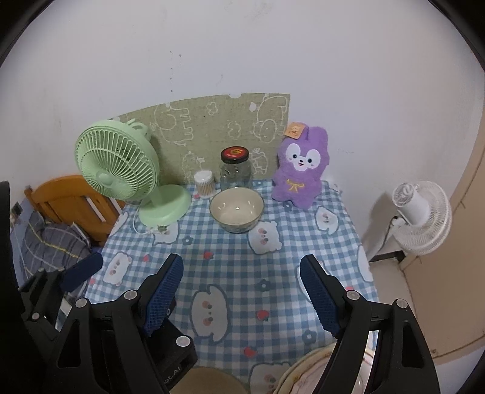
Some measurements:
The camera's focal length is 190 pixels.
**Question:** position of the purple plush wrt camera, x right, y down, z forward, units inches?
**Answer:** (6.2, -4.8, 17.2)

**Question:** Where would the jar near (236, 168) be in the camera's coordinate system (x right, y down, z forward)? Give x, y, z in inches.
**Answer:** (-0.5, -3.9, 18.2)

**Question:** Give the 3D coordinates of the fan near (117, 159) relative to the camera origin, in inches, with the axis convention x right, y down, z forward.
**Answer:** (-8.9, -3.5, 11.0)

